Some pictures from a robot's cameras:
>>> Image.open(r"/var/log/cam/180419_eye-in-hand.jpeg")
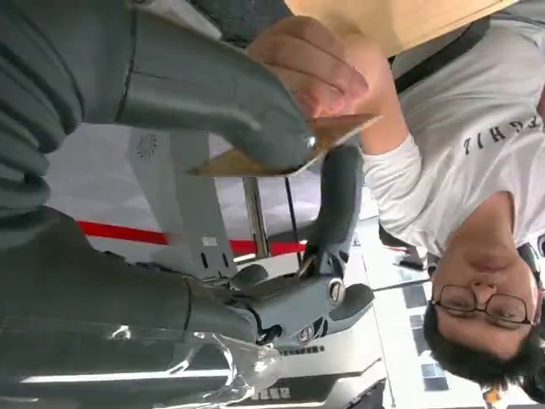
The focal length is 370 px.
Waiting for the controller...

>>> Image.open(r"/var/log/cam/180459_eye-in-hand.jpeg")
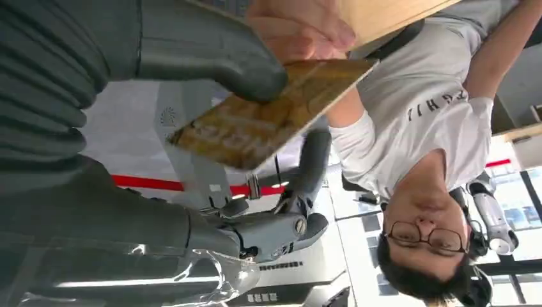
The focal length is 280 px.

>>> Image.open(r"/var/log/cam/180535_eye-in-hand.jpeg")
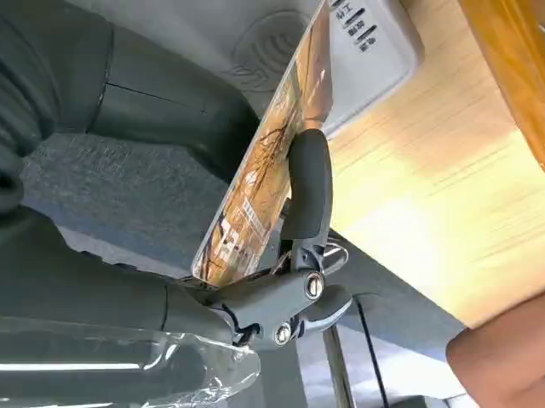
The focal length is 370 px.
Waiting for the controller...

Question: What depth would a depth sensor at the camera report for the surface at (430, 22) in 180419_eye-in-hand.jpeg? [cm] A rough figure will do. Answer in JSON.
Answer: {"value_cm": 50}

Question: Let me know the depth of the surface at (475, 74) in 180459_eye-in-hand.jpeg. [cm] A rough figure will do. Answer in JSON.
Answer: {"value_cm": 80}

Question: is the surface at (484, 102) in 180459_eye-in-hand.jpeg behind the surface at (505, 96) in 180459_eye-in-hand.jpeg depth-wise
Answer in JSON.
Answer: {"value": false}

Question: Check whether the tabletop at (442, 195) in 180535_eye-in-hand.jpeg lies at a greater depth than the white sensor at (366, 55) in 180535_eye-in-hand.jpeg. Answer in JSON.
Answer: {"value": true}

